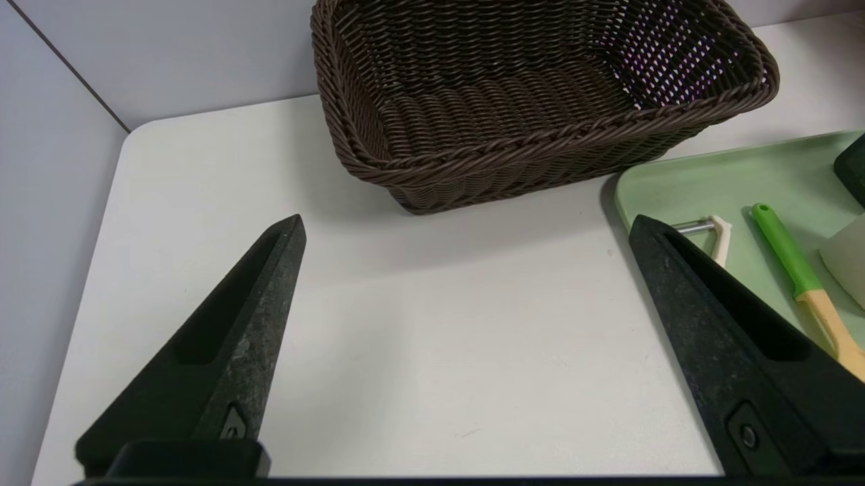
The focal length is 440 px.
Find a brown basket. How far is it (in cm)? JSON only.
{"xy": [527, 87], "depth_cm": 41.7}
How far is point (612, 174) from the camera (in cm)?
36.9
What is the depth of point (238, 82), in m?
0.420
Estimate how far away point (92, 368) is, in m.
0.311
